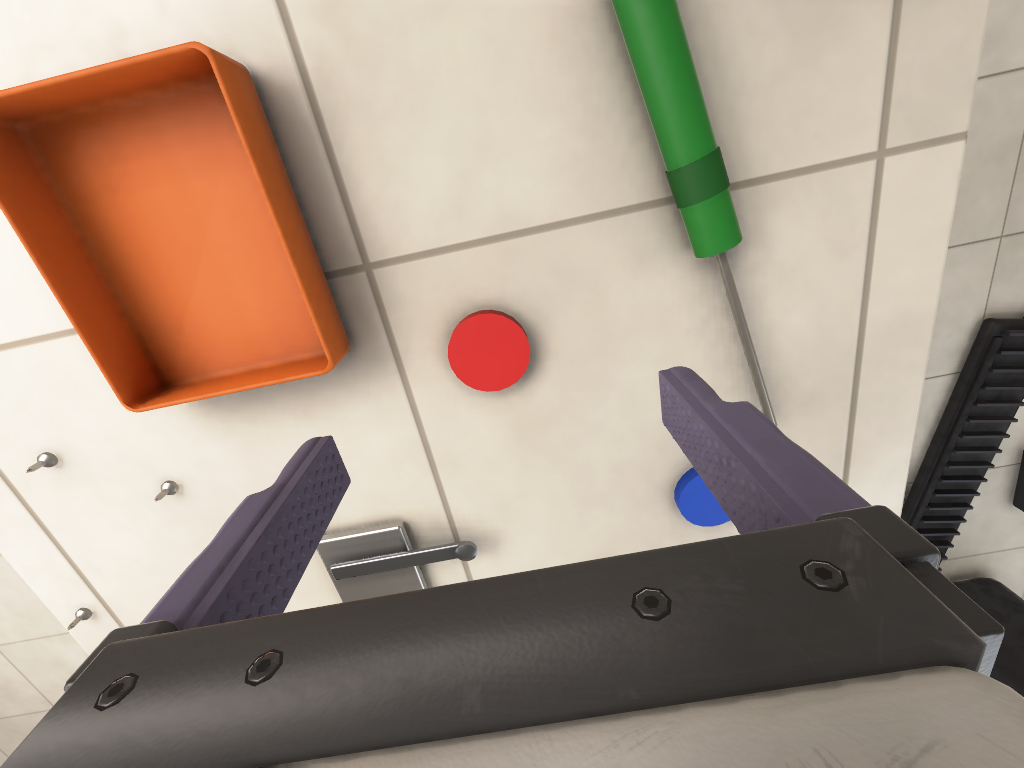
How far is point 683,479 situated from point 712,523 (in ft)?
0.146

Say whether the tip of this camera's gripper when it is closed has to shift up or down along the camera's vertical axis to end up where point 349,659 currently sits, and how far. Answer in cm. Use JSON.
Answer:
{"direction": "down", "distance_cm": 2.0}

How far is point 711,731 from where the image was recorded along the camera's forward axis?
0.041 meters

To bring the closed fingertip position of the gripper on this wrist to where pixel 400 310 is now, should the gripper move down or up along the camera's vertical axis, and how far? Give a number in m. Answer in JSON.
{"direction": "up", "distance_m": 0.061}

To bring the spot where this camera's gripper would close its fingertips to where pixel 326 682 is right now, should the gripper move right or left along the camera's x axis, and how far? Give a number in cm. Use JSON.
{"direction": "left", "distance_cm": 1.8}

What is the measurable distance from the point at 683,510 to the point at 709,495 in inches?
0.86

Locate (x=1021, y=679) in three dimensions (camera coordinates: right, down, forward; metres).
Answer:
(1.331, 0.772, 1.157)

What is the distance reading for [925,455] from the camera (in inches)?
49.30

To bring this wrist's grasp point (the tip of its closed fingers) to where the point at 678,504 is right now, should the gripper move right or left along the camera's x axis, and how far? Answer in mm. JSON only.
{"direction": "right", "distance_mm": 129}

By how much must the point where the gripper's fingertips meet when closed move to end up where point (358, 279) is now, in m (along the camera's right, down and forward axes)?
(-0.088, -0.078, 0.116)

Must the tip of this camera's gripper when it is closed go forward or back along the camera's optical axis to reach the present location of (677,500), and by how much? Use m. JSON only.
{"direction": "forward", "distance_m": 0.179}

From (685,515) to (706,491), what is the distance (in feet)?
0.081

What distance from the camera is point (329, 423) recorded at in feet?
1.004

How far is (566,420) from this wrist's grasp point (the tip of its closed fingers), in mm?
164

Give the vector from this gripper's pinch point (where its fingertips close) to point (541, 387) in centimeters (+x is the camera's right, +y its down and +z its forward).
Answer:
(2.5, -1.3, 14.7)

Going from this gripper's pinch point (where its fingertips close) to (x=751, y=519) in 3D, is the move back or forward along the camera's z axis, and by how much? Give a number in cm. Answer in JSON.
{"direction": "back", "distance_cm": 5.9}

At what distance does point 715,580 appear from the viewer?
56mm

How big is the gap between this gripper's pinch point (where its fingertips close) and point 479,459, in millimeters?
174

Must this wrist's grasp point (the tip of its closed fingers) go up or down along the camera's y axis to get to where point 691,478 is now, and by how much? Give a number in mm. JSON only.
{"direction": "down", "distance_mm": 53}

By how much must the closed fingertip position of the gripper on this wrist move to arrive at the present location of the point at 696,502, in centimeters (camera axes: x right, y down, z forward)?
(14.1, 7.3, 17.6)
